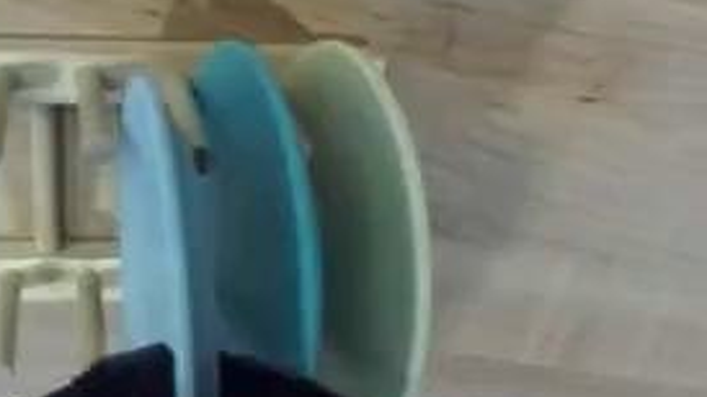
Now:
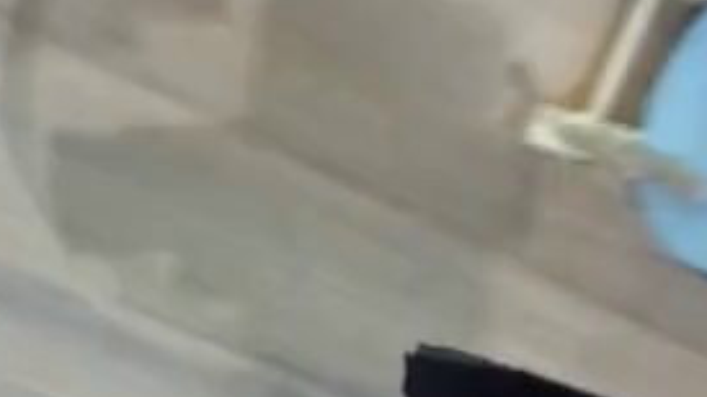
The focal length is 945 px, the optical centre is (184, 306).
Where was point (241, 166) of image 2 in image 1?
out of view
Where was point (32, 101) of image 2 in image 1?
out of view
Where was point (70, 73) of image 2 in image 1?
out of view
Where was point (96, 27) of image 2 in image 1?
out of view
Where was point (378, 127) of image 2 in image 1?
out of view
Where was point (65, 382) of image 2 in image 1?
out of view
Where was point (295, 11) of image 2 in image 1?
out of view
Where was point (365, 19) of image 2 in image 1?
out of view
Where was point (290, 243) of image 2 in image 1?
out of view
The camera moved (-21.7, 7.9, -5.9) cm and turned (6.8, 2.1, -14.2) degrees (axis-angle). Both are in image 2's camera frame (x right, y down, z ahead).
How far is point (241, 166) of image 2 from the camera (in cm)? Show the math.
In image 1: out of view, so can't triangulate
Estimated depth ~ 38.4 cm
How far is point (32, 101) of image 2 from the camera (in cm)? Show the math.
In image 1: out of view, so can't triangulate
Estimated depth ~ 37.3 cm
